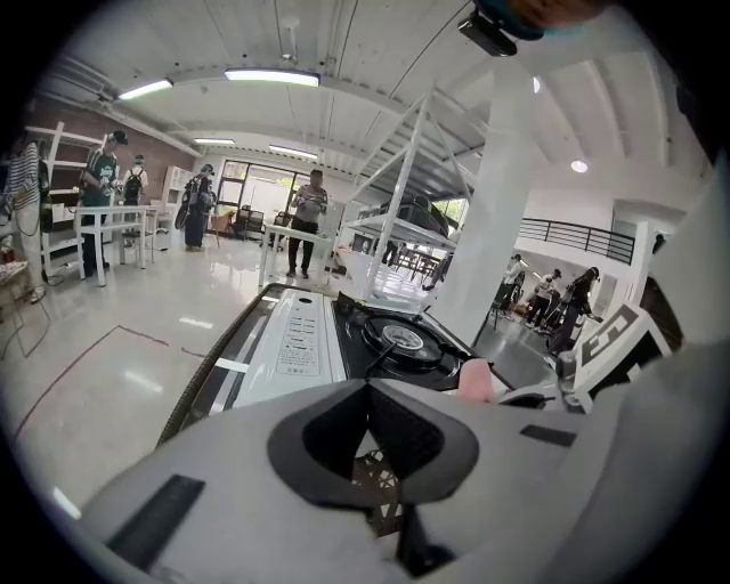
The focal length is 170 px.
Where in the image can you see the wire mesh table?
(376,479)

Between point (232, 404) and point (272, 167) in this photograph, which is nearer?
point (232, 404)

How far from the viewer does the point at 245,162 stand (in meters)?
3.593

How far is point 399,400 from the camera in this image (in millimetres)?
75

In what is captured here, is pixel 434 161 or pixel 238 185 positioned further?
pixel 238 185

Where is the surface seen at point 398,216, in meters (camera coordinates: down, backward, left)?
(-0.540, -1.155, -0.232)

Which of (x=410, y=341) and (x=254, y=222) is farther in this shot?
(x=254, y=222)

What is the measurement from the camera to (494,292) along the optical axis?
849 millimetres

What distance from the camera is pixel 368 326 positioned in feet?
0.850

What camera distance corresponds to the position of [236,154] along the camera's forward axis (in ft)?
11.097

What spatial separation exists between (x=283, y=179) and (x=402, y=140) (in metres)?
4.276

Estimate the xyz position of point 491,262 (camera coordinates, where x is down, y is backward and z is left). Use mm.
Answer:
(-151, -783, -660)

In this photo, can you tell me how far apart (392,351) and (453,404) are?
14.2 cm

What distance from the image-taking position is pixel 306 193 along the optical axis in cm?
230.6

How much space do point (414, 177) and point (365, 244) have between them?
1730 millimetres

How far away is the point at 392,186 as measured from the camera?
144.7cm

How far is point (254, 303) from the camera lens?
1.224 feet

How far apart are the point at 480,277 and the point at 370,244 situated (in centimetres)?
233.2
